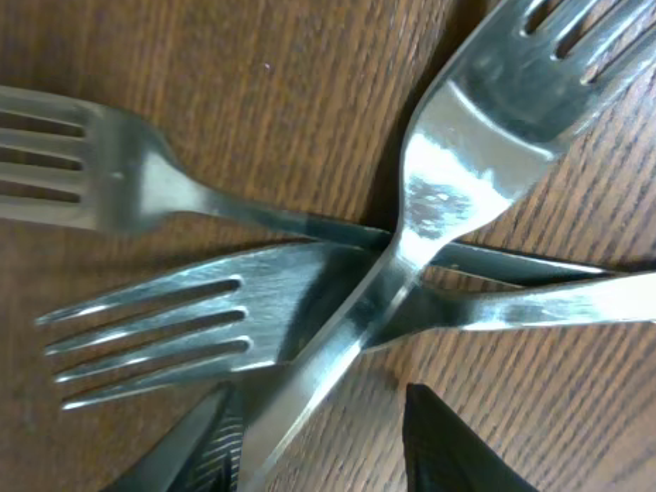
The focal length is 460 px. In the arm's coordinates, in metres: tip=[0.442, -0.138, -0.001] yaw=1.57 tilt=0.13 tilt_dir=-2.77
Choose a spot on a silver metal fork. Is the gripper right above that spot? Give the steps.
Silver metal fork: at (280, 286)
Where the gripper would land: (317, 393)
Offset right in the image ≈ -0.008 m
Offset up in the image ≈ 0.024 m
Image right, in the arm's axes = (cos(yaw), sin(yaw)) = (cos(1.57), sin(1.57)) = (0.001, 1.000)
Image up, in the arm's axes = (-sin(yaw), cos(yaw)) = (-1.000, 0.001)
Move = offset right × image right + offset up × image up = -0.008 × (0.001, 1.000) + 0.024 × (-1.000, 0.001) = (-0.024, -0.008) m
New position = tip + move = (0.442, -0.138) + (-0.024, -0.008) = (0.418, -0.146) m
Length of the move = √((-0.024)² + (-0.008)²) = 0.025 m
Lined up (within 0.02 m)? 0.025 ≥ 0.02, so no
